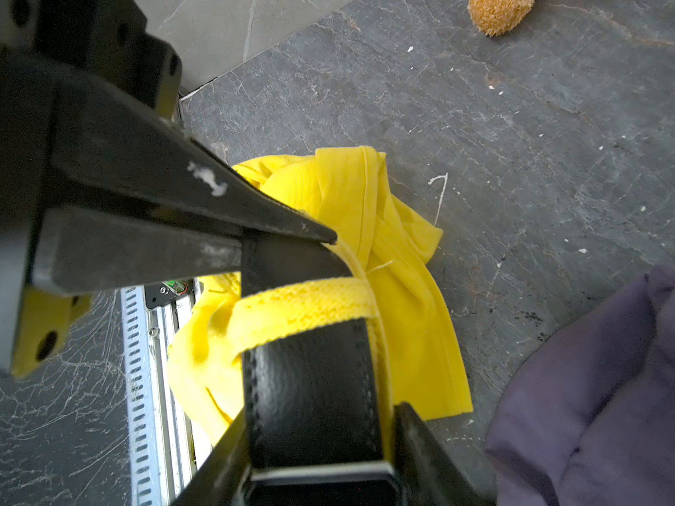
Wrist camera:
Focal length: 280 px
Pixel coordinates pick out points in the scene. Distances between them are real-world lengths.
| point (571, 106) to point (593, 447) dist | 0.327 metres |
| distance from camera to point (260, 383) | 0.076 metres |
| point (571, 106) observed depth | 0.335 metres |
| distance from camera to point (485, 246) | 0.313 metres |
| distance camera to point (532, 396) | 0.256 metres |
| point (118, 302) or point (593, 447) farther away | point (118, 302) |
